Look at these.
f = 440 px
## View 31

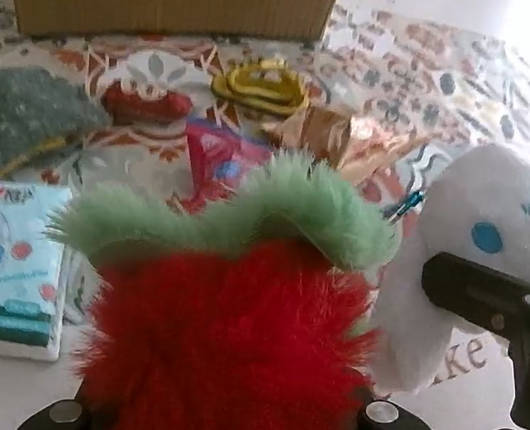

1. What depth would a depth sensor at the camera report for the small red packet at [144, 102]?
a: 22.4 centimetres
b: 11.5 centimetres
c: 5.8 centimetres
a
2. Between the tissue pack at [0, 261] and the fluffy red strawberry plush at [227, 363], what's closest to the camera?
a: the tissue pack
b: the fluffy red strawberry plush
b
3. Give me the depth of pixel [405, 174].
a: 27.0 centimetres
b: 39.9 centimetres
a
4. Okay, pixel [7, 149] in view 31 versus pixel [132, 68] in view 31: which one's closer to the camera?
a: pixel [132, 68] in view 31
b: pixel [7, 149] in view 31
b
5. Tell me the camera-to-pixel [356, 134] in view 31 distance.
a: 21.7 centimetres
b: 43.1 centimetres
a
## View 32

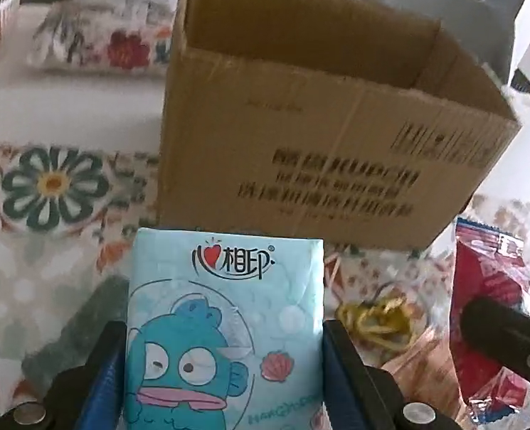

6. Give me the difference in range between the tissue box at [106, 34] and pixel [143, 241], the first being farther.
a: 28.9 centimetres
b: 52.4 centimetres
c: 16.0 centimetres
a
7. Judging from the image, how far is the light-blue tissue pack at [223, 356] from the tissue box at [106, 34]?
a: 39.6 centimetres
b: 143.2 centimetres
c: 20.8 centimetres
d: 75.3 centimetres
a
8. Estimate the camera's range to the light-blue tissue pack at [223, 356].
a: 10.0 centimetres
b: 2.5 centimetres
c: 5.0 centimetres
a
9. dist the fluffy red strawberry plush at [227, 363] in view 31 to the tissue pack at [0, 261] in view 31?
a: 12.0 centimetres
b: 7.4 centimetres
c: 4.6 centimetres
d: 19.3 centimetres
a
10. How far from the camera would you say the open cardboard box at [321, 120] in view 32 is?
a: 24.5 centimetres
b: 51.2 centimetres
a
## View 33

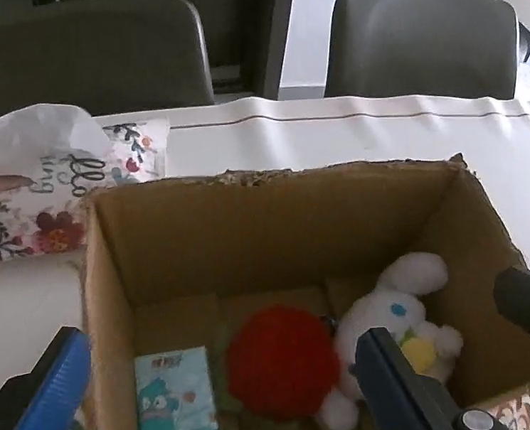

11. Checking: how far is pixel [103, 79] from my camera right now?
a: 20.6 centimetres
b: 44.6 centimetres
b
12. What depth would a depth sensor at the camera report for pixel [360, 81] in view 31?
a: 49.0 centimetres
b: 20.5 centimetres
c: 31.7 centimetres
c
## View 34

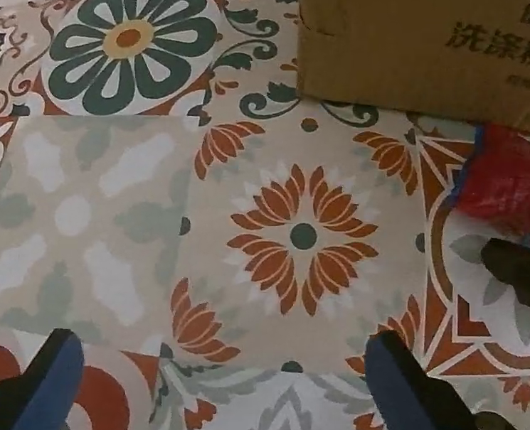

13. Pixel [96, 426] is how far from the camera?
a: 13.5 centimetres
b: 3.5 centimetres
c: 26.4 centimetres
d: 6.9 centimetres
a
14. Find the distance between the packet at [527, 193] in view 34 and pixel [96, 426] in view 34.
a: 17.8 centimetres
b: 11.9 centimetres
a
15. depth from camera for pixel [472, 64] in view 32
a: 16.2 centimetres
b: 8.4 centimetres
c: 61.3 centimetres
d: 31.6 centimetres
d
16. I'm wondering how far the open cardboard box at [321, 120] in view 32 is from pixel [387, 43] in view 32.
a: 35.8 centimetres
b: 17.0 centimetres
b
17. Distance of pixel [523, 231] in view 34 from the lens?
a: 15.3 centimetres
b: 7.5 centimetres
a
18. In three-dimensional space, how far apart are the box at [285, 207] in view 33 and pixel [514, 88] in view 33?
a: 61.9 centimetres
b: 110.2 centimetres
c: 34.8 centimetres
a
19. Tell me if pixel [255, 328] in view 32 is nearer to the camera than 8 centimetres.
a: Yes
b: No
b
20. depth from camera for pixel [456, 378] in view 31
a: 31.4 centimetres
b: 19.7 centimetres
b
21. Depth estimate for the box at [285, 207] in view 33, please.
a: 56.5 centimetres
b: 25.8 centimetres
b
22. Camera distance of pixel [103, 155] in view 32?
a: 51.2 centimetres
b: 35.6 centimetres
b
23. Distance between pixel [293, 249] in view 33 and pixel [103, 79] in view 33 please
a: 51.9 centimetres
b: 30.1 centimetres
b
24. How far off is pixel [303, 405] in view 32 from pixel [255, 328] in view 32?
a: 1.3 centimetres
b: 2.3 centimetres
b
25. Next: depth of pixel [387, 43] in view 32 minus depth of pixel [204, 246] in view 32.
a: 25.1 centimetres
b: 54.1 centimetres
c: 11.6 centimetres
a
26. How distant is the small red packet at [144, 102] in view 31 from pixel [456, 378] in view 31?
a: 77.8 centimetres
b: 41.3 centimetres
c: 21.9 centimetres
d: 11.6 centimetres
c
